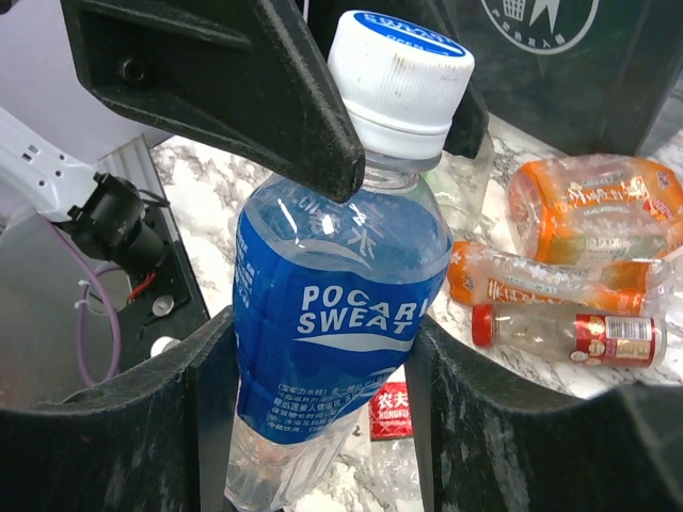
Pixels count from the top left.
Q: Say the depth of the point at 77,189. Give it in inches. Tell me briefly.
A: Measured from the camera, the point at 77,189 is 17.3 inches away.
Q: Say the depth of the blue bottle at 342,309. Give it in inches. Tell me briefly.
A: Measured from the camera, the blue bottle at 342,309 is 4.0 inches away.
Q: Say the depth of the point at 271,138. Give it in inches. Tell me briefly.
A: Measured from the camera, the point at 271,138 is 3.5 inches away.
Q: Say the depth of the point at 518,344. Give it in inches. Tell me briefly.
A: Measured from the camera, the point at 518,344 is 14.7 inches away.
